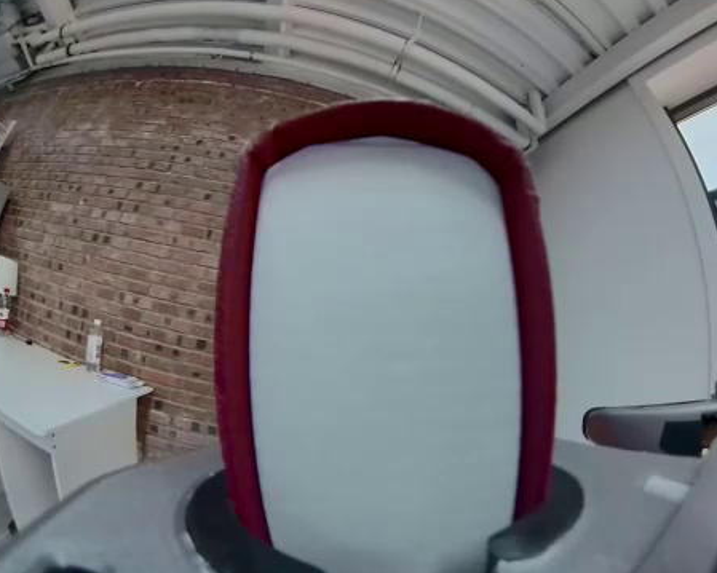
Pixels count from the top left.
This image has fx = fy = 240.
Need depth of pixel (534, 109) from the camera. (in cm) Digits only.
121
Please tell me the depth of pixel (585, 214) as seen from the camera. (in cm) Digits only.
121
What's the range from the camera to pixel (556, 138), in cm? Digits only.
147
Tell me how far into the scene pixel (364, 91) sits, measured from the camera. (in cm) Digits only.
132
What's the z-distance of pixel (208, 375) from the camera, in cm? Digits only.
90
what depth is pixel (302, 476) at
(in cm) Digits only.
5
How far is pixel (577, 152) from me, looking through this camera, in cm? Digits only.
130
